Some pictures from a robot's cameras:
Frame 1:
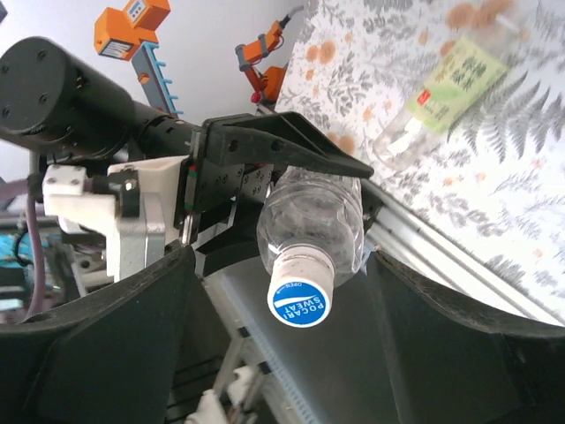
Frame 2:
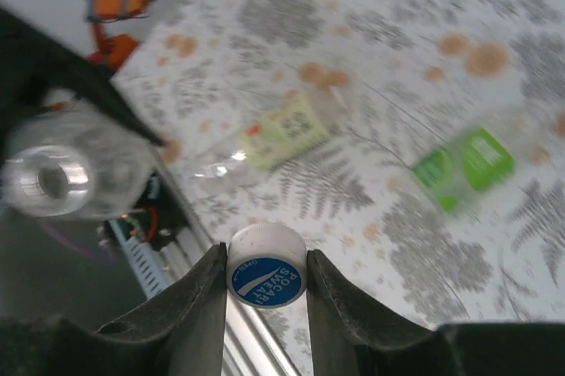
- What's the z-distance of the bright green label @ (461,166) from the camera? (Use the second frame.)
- Approximately 353 millimeters.
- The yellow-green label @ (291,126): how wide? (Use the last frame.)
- Approximately 63 millimeters.
